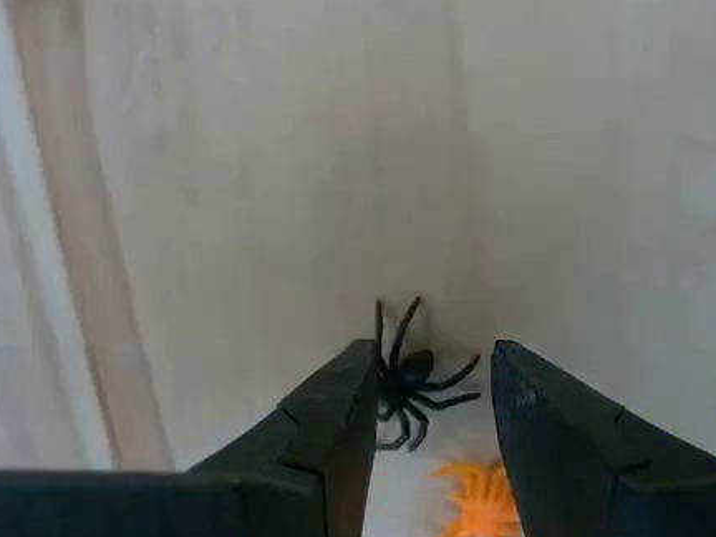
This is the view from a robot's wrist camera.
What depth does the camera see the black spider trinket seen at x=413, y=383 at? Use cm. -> That's 12.3 cm.
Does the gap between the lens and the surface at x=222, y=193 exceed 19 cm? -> No
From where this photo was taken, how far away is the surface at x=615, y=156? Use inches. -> Estimated at 4.5 in.
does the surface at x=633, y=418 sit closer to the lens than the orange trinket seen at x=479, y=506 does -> Yes
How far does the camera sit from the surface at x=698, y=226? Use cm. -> It's roughly 11.6 cm from the lens.
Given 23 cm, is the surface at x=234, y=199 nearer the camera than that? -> Yes
